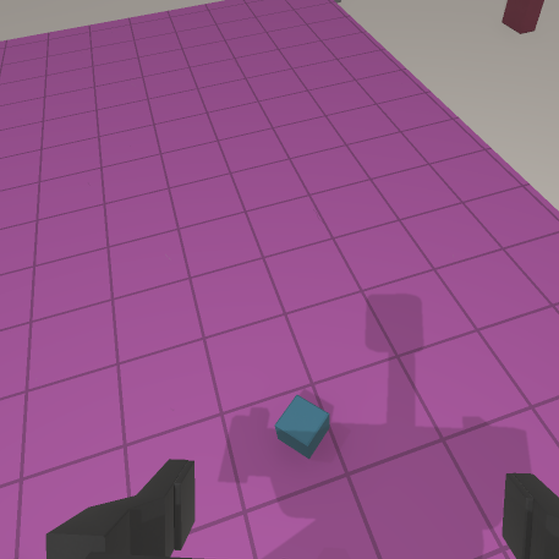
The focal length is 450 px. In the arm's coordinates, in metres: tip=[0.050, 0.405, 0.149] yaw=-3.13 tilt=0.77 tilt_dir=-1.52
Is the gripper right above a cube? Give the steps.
Cube: at (302, 426)
Going straight down, the gripper lands at: (343, 543)
Error right in the picture ≈ -0.020 m
Error up in the picture ≈ 0.049 m
Picture right, in the arm's axes = (cos(yaw), sin(yaw)) = (cos(-3.13), sin(-3.13)) = (-1.000, -0.012)
Picture up, in the arm's axes = (-sin(yaw), cos(yaw)) = (0.012, -1.000)
Move = error right × picture right + error up × picture up = -0.020 × (-1.000, -0.012) + 0.049 × (0.012, -1.000) = (0.021, -0.049) m
New position = tip + move = (0.050, 0.405) + (0.021, -0.049) = (0.071, 0.356) m
Length of the move = √(0.021² + (-0.049)²) = 0.053 m
Lined up (within 0.02 m)? 0.053 ≥ 0.02, so no
